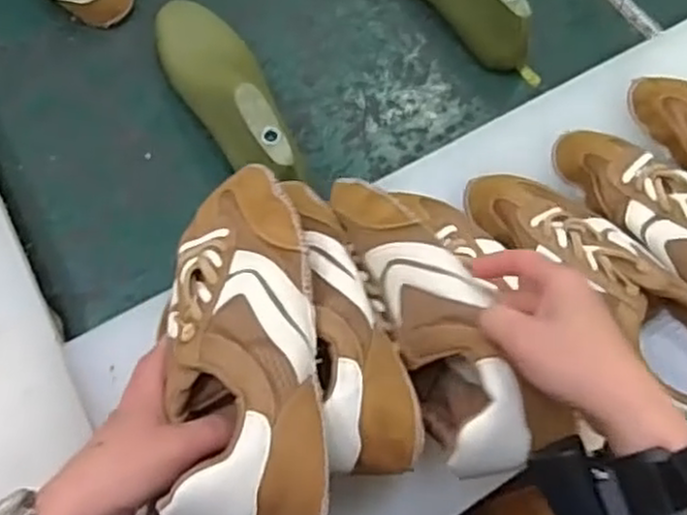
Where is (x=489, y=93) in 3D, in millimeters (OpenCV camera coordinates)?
(145, -164, 719)

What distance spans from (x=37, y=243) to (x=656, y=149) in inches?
21.23

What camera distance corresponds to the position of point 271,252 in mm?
461

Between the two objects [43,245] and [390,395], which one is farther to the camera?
[43,245]

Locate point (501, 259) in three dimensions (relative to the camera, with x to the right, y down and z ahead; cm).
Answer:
(9.8, -0.1, 46.9)

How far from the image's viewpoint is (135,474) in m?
0.404

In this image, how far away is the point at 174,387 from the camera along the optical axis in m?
0.444

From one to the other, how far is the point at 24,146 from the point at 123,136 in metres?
0.091

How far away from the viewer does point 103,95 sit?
2.271 feet

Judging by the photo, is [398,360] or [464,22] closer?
[398,360]

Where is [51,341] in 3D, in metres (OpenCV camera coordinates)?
(-0.221, 0.061, 0.566)

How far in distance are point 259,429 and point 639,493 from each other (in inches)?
7.27

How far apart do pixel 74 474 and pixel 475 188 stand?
0.371 m

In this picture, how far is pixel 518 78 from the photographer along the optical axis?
72.8cm

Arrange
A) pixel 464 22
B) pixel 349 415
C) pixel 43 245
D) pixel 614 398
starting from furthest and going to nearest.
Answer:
pixel 464 22 > pixel 43 245 > pixel 349 415 > pixel 614 398

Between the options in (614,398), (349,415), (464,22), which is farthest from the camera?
(464,22)

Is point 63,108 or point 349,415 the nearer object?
point 349,415

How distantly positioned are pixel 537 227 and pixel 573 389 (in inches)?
7.29

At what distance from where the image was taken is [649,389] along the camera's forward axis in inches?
15.06

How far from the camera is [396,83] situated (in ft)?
2.356

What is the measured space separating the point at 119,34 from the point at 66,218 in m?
0.209

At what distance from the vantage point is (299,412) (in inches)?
15.99

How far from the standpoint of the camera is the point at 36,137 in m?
0.672
